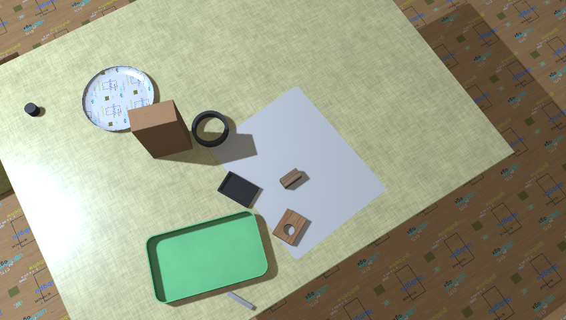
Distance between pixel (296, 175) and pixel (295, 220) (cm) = 11.2
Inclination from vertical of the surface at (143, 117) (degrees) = 90
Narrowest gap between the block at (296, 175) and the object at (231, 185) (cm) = 5.3
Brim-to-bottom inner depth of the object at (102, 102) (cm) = 1.3
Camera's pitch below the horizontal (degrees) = 72
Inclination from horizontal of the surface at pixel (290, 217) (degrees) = 0
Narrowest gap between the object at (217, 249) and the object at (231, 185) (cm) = 1.0
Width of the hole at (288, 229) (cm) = 2.8
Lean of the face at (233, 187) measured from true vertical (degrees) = 90
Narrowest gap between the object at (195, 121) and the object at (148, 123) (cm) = 0.9
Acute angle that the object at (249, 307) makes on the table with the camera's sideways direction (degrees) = 30
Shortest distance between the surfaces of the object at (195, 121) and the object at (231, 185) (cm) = 7.8
